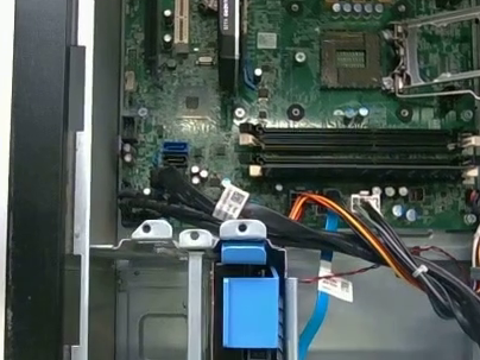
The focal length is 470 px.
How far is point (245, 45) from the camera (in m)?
0.321
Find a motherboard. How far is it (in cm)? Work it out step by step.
Location: (261, 57)
Edge pixels: (124, 92), (467, 92)
Size in the image = 467 - 124 = 343 px
Physical size: about 22.9 cm
Distance from the camera = focal length * physical size / size in the image = 470 * 22.9 / 343 = 31.4 cm
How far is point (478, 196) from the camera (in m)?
0.308
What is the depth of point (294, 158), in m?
0.313
